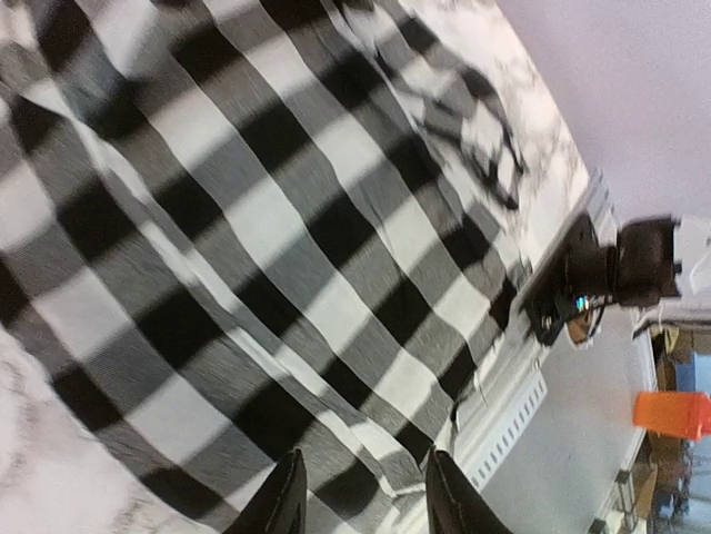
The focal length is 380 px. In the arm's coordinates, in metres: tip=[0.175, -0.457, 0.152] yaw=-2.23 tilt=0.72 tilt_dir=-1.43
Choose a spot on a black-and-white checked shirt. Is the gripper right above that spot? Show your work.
Black-and-white checked shirt: at (260, 261)
Going straight down, the gripper lands at: (247, 378)
Error right in the picture ≈ 0.012 m
Error up in the picture ≈ 0.070 m
Picture right, in the arm's axes = (cos(yaw), sin(yaw)) = (cos(-2.23), sin(-2.23)) = (-0.612, -0.790)
Picture up, in the arm's axes = (-sin(yaw), cos(yaw)) = (0.790, -0.612)
Move = error right × picture right + error up × picture up = 0.012 × (-0.612, -0.790) + 0.070 × (0.790, -0.612) = (0.048, -0.052) m
Target = tip + move = (0.175, -0.457) + (0.048, -0.052) = (0.223, -0.509) m
Length of the move = √(0.048² + (-0.052)²) = 0.071 m
Lined up (within 0.02 m)? 0.071 ≥ 0.02, so no
